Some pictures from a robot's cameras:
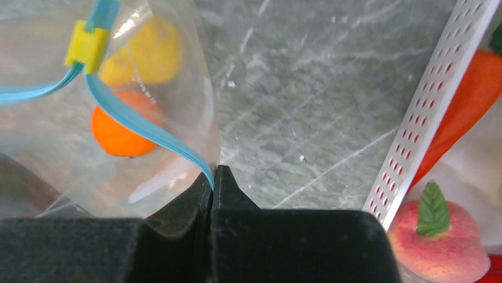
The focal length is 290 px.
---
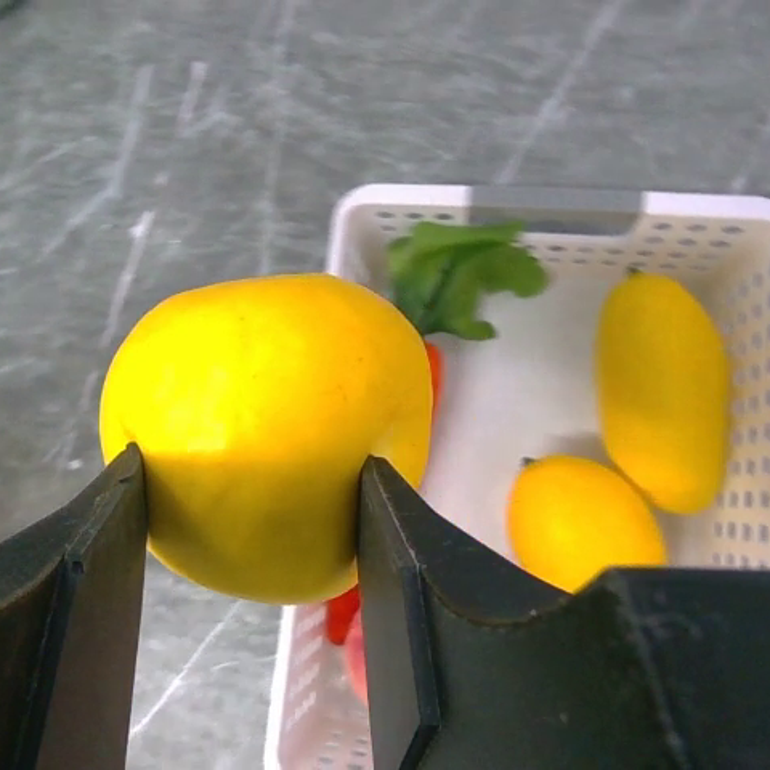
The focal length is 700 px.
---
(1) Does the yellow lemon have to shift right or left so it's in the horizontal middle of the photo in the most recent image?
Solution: left
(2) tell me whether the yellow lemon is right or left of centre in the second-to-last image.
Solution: left
